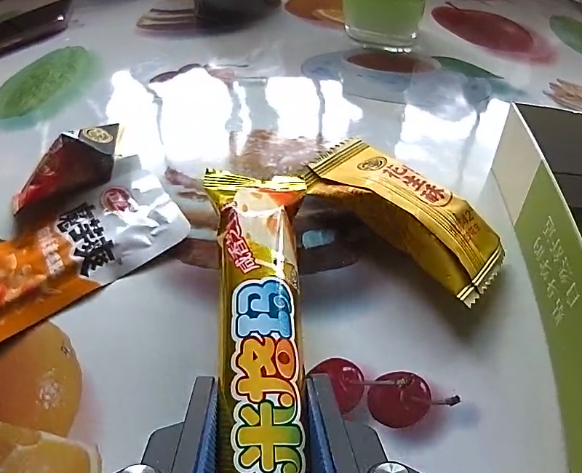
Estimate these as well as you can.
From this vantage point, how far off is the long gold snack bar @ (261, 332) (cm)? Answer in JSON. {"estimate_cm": 11.4}
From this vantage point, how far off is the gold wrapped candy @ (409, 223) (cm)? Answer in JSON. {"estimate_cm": 14.6}
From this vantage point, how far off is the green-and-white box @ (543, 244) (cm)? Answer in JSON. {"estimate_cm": 14.0}
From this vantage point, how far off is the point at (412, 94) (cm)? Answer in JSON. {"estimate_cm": 22.9}
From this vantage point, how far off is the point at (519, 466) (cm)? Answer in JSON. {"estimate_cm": 10.9}
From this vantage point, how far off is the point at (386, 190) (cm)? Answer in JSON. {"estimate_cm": 15.3}
